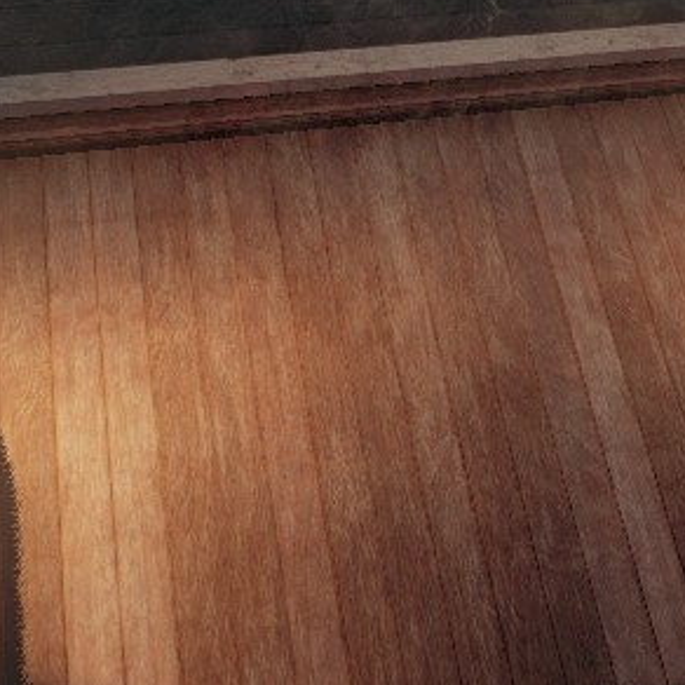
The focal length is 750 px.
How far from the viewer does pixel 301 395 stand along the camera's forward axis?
327 cm

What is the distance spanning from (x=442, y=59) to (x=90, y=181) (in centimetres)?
176

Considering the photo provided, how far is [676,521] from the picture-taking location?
2.89 metres

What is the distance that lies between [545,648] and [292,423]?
4.55 feet

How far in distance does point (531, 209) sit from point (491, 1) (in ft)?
4.47

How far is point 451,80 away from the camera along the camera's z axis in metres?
3.89

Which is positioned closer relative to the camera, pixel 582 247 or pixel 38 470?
pixel 38 470

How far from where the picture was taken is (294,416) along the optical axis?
323 cm

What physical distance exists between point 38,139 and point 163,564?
2.02 m

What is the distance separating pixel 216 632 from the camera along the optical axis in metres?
2.86

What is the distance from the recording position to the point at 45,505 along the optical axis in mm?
3133

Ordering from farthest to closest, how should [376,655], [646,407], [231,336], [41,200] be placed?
[41,200] → [231,336] → [646,407] → [376,655]

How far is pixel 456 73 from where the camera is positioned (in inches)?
153

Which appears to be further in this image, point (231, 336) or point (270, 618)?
point (231, 336)

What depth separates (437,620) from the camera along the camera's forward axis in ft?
9.18

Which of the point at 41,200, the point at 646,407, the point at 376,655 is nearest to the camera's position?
the point at 376,655

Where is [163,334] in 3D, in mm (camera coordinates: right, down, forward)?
(-727, -7, 3441)

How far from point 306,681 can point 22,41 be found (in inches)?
133

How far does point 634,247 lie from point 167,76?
2340mm

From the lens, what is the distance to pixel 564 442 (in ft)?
10.1

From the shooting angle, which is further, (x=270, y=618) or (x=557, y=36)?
(x=557, y=36)

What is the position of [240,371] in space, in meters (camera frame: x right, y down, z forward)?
(-0.40, 0.15, 3.34)

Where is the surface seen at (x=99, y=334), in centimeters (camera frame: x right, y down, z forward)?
(-98, 0, 346)
